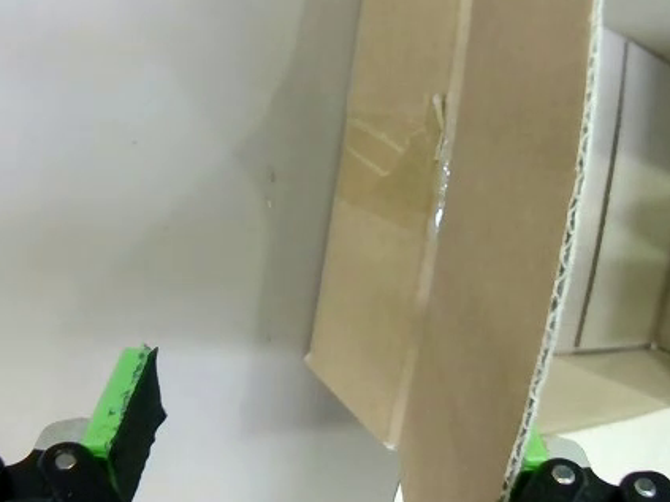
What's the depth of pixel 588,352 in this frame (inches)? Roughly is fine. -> Its depth is about 17 inches.
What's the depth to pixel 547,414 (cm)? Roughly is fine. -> Its depth is about 32 centimetres.
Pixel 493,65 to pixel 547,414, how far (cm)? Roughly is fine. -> I get 22 centimetres.
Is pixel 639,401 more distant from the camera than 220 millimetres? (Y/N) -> Y
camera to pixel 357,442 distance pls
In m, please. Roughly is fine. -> Pixel 357,442 sits about 0.36 metres away.
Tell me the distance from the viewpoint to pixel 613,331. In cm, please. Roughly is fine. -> I'd estimate 44 centimetres.
